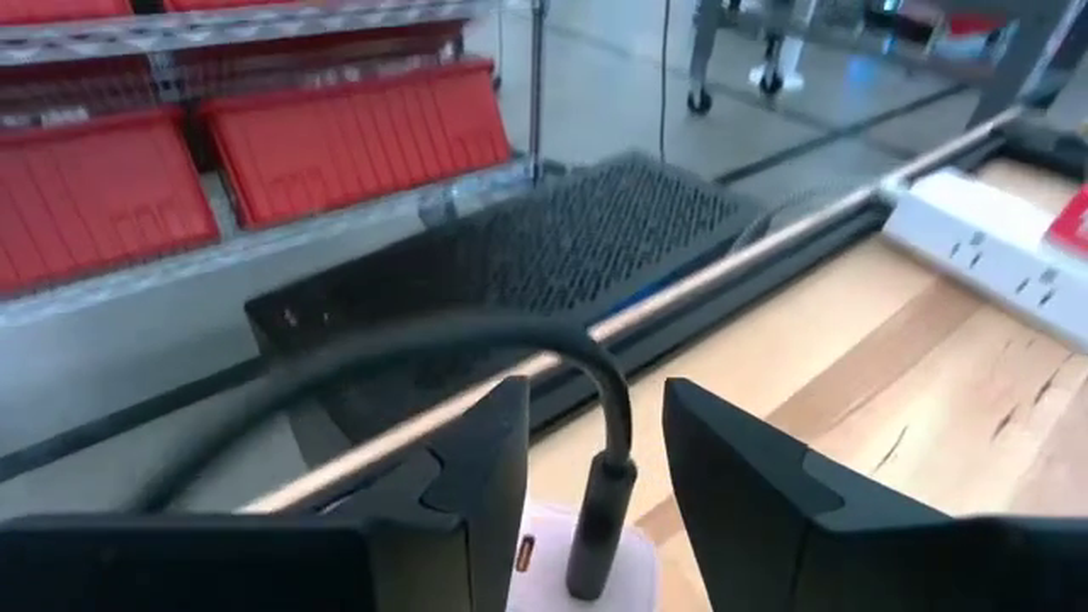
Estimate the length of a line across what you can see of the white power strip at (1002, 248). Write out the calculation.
Real span ≈ 6.0 cm
Opposite edges: (979, 290), (1029, 202)
Span in the image = √((1029 - 979)² + (290 - 202)²) = 101 px
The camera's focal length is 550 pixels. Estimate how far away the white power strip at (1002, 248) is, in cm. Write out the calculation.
Depth = focal length · real span / span in the image = 550 · 6.0 / 101 = 32.7 cm
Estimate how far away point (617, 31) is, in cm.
351.7
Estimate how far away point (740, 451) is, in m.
0.074
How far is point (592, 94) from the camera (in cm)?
259.8
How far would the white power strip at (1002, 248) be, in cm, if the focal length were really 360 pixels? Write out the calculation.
Depth = focal length · real span / span in the image = 360 · 6.0 / 101 = 21.4 cm
